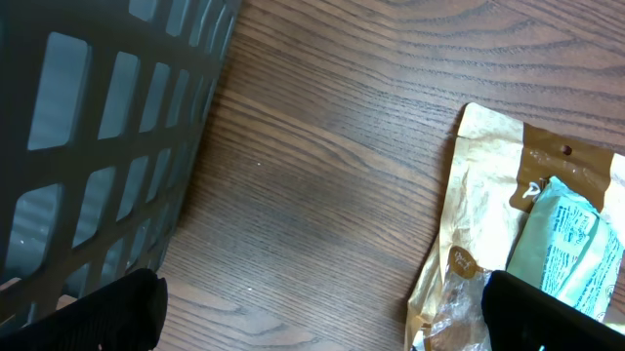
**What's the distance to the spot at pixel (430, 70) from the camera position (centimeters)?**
22.4 centimeters

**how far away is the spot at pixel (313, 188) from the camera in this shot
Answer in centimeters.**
24.4 centimeters

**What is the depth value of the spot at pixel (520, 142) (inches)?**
8.7 inches

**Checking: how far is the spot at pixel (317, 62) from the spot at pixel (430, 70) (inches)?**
3.2 inches

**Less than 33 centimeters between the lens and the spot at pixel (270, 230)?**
Yes

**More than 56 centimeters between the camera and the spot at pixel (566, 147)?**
No

